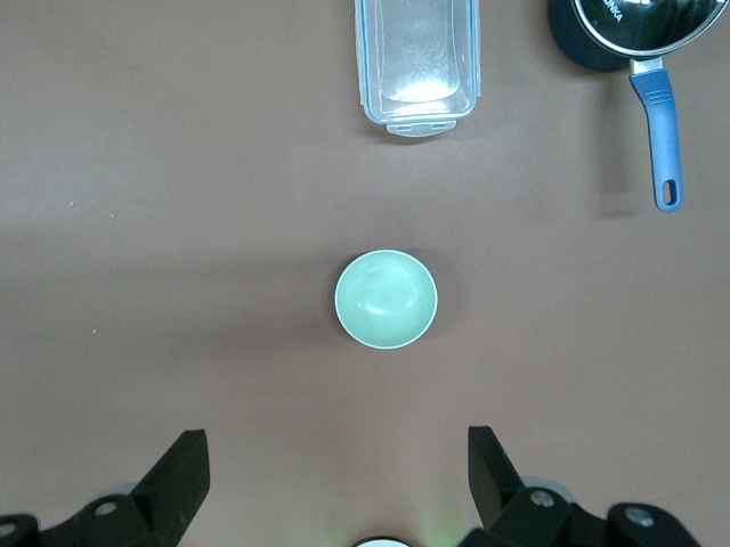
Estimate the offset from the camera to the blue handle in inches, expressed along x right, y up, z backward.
(12.9, 8.6, -19.7)
